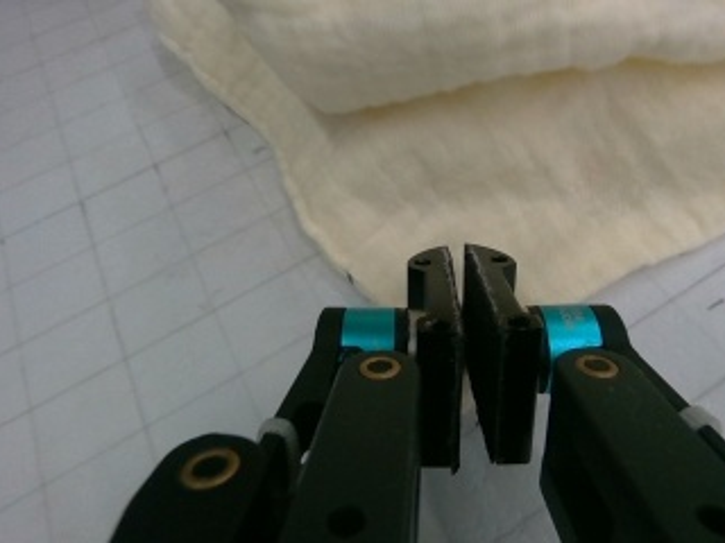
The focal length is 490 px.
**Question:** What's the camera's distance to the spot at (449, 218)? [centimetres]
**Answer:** Maybe 11.3 cm.

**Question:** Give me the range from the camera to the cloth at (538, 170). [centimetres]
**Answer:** Somewhere near 12.5 cm.

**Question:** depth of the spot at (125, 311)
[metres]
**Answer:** It's 0.133 m away.

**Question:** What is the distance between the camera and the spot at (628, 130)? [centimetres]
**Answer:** The camera is 12.2 cm from the spot at (628, 130).

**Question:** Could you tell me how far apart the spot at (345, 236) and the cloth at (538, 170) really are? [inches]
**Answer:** Estimated: 2.1 in.

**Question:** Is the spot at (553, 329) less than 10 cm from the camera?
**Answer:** yes

